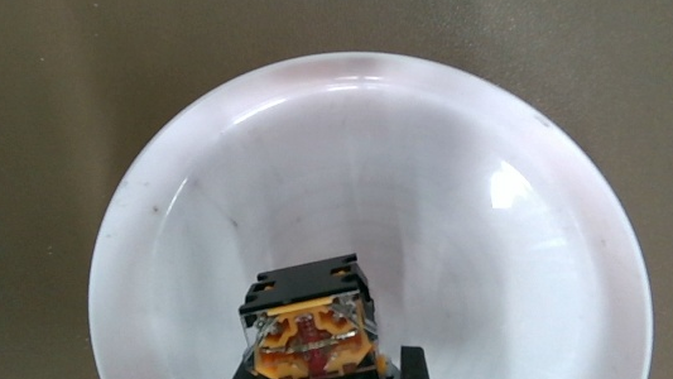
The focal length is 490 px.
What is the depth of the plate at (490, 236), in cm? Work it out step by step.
Actual size ≈ 17.4 cm
Edge pixels: (102, 227), (646, 270)
Size in the image = √((646 − 102)² + (270 − 227)²) = 546 px
Distance = focal length × actual size / size in the image = 490 × 17.4 / 546 = 15.6 cm
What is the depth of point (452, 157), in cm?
15.8
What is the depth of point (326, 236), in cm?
17.0
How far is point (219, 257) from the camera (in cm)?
17.5
